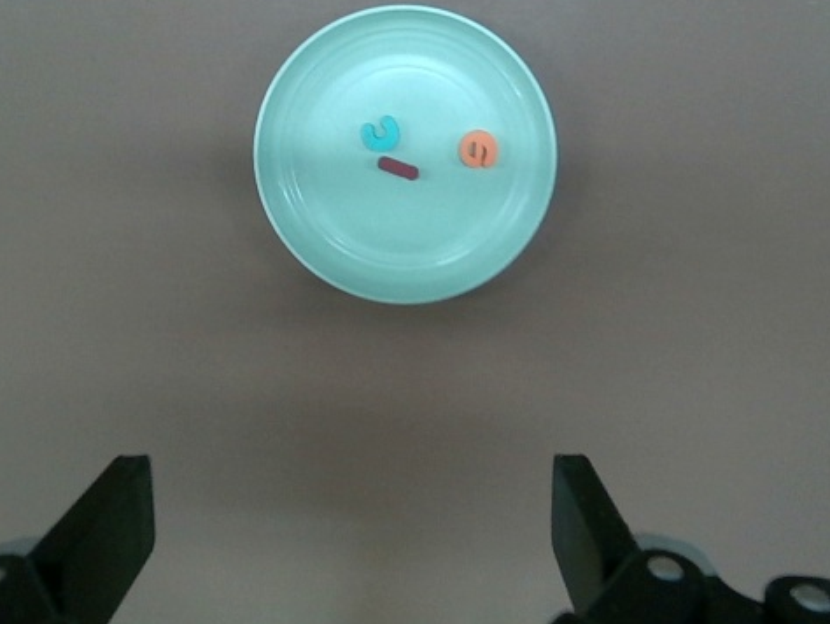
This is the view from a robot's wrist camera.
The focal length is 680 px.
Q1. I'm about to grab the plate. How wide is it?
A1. Approximately 19.7 cm

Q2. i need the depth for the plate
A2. Approximately 46.5 cm

